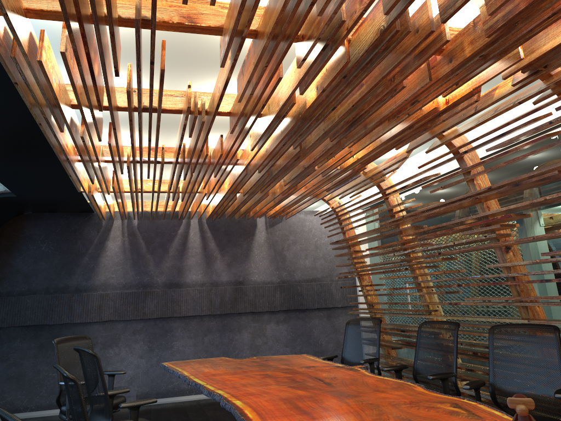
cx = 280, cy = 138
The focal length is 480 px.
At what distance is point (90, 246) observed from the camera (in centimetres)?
813

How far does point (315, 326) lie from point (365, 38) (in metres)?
7.04

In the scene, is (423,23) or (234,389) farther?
(234,389)

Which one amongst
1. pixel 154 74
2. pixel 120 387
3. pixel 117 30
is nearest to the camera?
pixel 117 30

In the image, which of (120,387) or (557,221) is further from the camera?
(120,387)

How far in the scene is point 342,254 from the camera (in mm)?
7427

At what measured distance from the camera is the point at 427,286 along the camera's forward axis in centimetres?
541

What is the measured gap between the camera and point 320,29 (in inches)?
104

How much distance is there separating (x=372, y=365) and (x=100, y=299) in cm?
469

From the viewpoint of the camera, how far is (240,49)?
9.11 feet

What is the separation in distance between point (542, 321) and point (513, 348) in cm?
33

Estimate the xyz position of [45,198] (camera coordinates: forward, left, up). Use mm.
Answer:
(6912, 3377, -867)

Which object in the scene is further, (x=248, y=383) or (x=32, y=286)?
(x=32, y=286)

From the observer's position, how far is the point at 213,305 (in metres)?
8.32

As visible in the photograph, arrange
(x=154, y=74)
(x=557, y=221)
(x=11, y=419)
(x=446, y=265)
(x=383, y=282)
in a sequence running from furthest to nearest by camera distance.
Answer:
(x=383, y=282) → (x=446, y=265) → (x=557, y=221) → (x=154, y=74) → (x=11, y=419)

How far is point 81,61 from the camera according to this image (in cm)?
285

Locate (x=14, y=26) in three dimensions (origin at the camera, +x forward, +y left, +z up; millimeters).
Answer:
(2446, 1354, 572)

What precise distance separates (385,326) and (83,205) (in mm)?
4892

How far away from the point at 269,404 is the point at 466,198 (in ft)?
8.36

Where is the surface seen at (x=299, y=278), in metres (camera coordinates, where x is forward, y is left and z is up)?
(8.87, -0.36, -2.59)

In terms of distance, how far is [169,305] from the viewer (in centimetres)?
814

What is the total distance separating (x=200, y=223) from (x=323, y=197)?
271 cm

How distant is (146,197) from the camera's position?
971cm
